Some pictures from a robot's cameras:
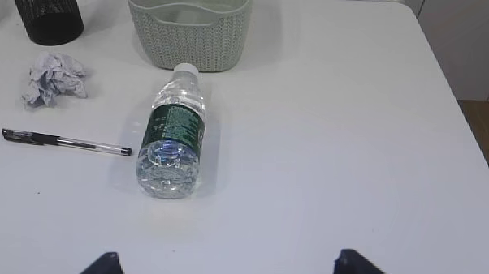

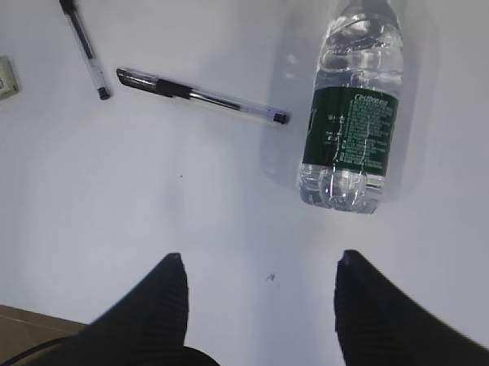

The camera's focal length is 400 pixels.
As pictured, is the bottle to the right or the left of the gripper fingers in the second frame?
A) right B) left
A)

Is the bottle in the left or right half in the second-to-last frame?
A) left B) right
A)

